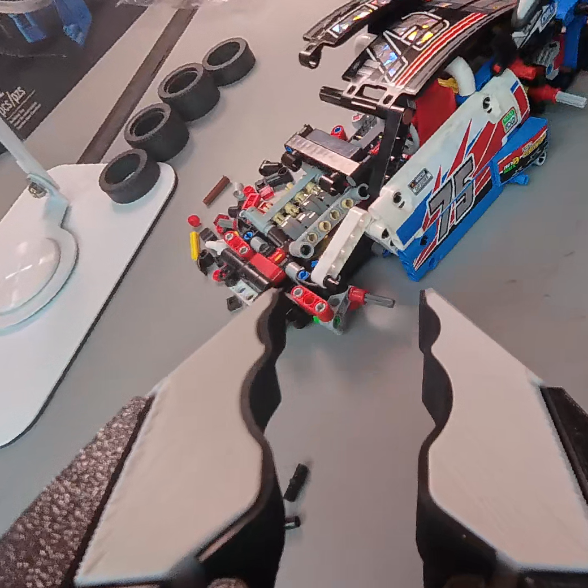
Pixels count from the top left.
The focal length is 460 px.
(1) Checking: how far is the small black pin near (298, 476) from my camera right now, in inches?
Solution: It's about 7.5 inches away.
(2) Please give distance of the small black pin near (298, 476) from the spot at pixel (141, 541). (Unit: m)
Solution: Close to 0.135 metres.
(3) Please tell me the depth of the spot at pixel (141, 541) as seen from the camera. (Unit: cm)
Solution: Depth: 6.6 centimetres.
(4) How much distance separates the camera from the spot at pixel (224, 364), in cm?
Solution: 10.4 centimetres from the camera.
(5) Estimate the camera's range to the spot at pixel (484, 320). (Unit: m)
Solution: Depth: 0.198 metres.
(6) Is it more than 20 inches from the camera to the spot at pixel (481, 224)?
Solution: No.
